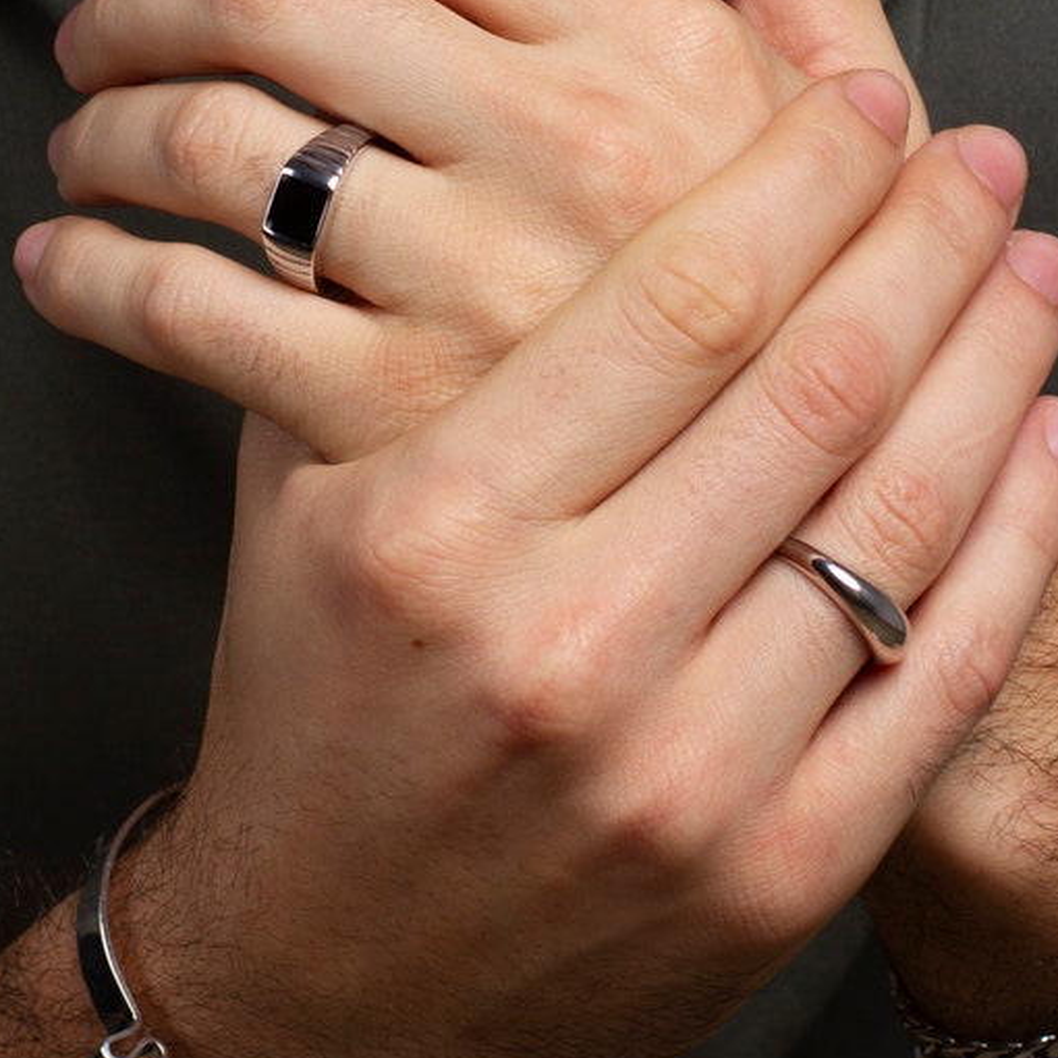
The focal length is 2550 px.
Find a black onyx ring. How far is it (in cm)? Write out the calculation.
Pixel: (310, 206)
Endpoints: (287, 281), (335, 125)
Apparent span = sqrt((335 - 287)^2 + (281 - 125)^2) = 163 px
Physical span ≈ 2.1 cm
Distance from the camera = focal length * physical span / apparent span = 2550 * 2.1 / 163 = 32.9 cm
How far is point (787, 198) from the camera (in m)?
0.33
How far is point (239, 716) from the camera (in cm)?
35.2
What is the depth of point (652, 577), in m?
0.32
